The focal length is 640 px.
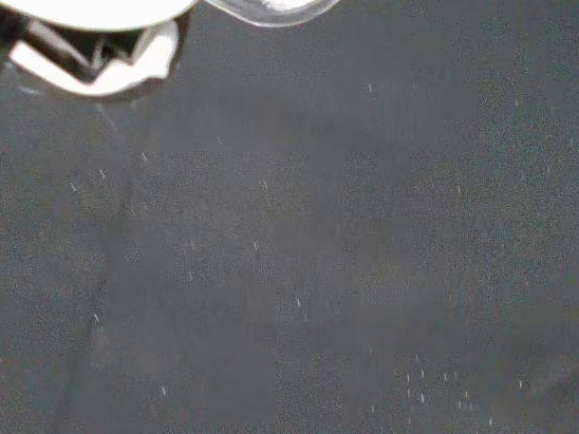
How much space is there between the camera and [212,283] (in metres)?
0.271

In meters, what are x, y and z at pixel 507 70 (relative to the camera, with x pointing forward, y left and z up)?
(0.403, -0.135, 0.091)

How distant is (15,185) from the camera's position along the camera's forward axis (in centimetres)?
26.9

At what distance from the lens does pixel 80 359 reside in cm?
24.0

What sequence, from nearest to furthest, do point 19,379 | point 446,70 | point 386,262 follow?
point 19,379 < point 386,262 < point 446,70

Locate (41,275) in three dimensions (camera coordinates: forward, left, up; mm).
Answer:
(252, 97, -23)

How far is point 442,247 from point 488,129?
9.3cm

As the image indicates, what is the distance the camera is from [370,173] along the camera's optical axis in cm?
32.7

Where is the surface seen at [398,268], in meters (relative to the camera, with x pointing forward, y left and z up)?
(0.302, -0.051, -0.024)

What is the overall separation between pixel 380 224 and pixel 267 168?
0.061m

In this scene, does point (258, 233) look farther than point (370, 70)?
No

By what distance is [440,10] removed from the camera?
0.415 meters

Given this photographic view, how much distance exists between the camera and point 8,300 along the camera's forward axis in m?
0.244

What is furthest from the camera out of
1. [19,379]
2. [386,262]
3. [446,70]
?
[446,70]

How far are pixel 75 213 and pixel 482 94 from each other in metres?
0.244

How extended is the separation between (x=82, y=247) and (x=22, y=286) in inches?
1.08

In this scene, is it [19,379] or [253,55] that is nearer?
[19,379]

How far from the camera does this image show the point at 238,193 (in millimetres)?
298

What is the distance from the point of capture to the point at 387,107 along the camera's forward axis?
1.166ft

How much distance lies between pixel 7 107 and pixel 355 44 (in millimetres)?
192

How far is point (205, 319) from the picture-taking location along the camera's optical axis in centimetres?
26.1

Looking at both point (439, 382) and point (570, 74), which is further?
point (570, 74)

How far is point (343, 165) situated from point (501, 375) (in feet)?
0.399
